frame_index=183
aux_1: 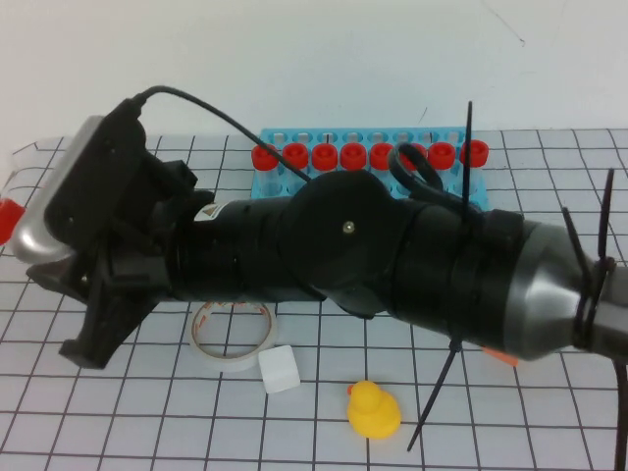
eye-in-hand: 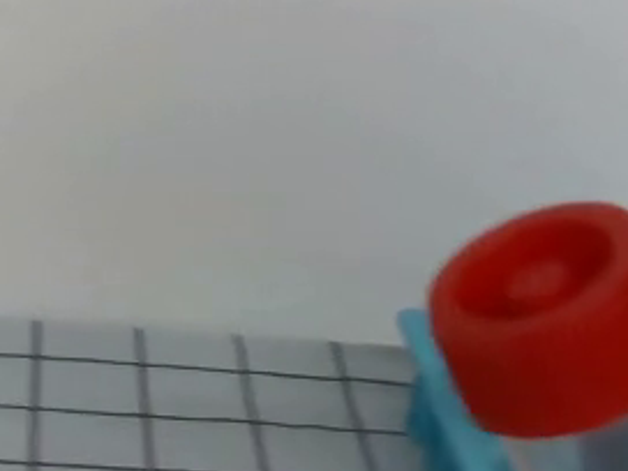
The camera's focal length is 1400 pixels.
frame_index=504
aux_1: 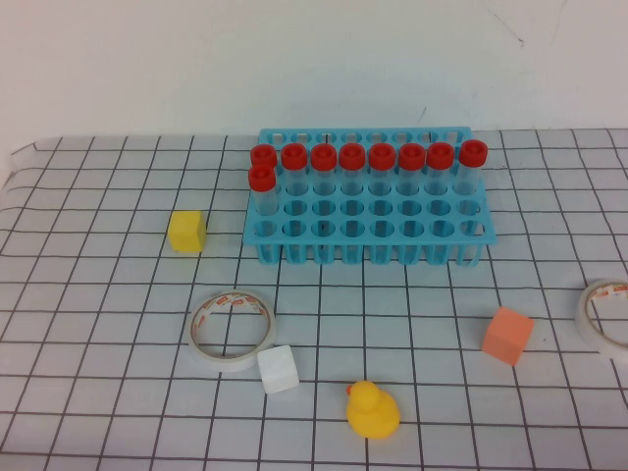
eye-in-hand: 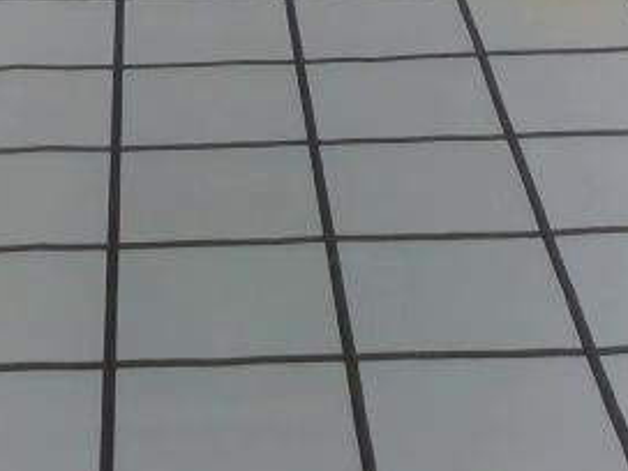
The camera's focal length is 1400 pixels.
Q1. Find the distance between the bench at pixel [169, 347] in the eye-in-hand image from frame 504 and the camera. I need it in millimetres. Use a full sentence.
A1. The distance between the lens and the bench at pixel [169, 347] in the eye-in-hand image from frame 504 is 291mm.

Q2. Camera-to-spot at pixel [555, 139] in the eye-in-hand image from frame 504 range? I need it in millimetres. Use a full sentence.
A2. The estimated depth of the spot at pixel [555, 139] in the eye-in-hand image from frame 504 from the camera is 361mm.

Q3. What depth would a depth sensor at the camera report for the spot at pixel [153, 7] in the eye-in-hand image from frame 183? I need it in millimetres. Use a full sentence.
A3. In camera coordinates, the spot at pixel [153, 7] in the eye-in-hand image from frame 183 has a depth of 608mm.

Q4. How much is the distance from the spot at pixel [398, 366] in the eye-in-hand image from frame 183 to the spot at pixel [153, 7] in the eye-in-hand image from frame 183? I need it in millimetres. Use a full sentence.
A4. The estimated distance from the spot at pixel [153, 7] in the eye-in-hand image from frame 183 to the spot at pixel [398, 366] in the eye-in-hand image from frame 183 is 223mm.

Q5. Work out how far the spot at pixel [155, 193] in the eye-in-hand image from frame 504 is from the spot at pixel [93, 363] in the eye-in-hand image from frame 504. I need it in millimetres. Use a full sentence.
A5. The direct distance between the spot at pixel [155, 193] in the eye-in-hand image from frame 504 and the spot at pixel [93, 363] in the eye-in-hand image from frame 504 works out to 64mm.

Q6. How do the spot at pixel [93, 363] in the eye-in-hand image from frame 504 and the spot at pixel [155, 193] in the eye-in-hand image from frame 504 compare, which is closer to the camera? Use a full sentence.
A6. Comparing the spot at pixel [93, 363] in the eye-in-hand image from frame 504 with the spot at pixel [155, 193] in the eye-in-hand image from frame 504, the nearer to the camera is the spot at pixel [93, 363] in the eye-in-hand image from frame 504.

